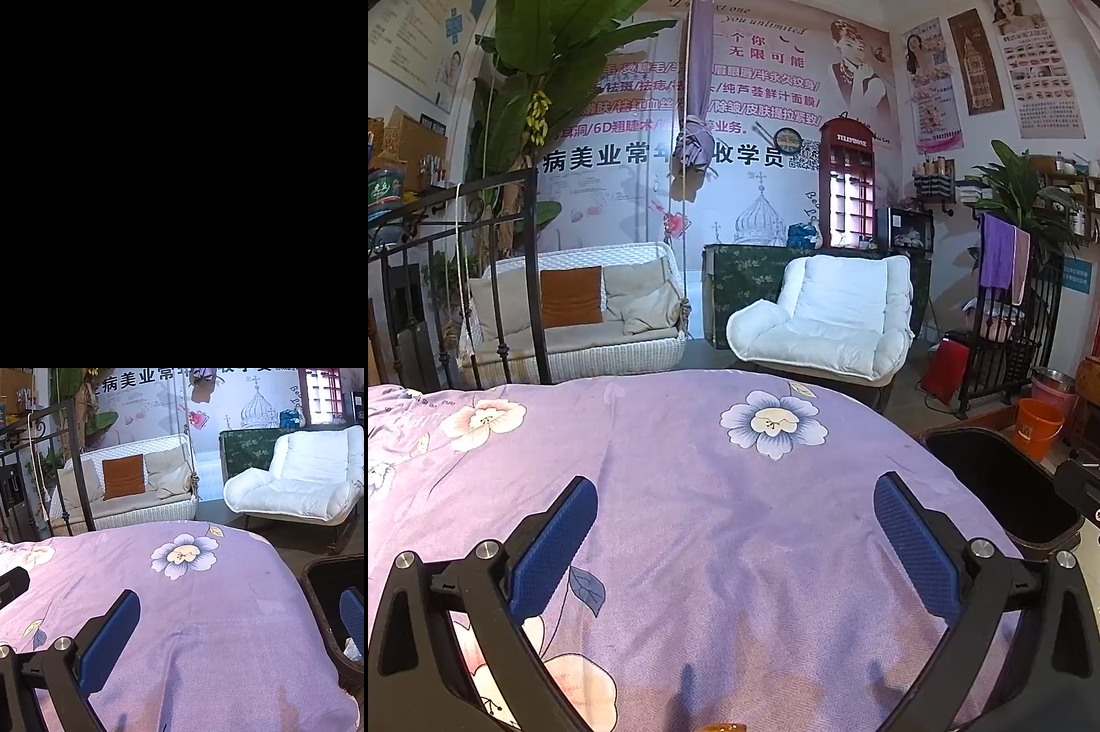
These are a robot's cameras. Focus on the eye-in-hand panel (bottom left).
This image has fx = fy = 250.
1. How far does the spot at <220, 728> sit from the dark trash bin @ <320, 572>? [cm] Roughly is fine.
about 38 centimeters
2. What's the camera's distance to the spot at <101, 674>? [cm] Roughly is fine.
about 8 centimeters
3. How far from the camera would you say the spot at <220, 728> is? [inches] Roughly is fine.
about 7 inches
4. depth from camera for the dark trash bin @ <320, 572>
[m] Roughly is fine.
about 0.44 meters
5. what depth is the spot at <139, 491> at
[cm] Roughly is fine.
about 190 centimeters
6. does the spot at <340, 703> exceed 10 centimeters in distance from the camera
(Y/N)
Y
